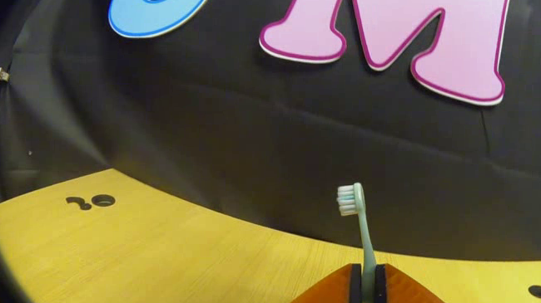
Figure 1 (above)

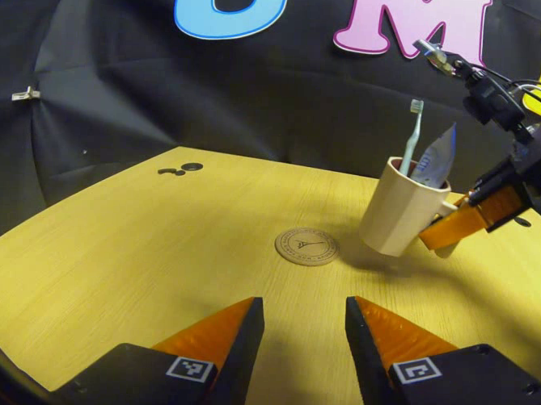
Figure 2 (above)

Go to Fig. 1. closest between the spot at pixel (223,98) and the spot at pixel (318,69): The spot at pixel (318,69).
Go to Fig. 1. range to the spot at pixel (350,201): 0.159 m.
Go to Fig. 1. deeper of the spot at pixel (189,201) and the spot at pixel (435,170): The spot at pixel (189,201).
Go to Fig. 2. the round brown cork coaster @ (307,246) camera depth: 0.363 m.
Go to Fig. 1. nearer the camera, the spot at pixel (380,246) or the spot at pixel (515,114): The spot at pixel (515,114).
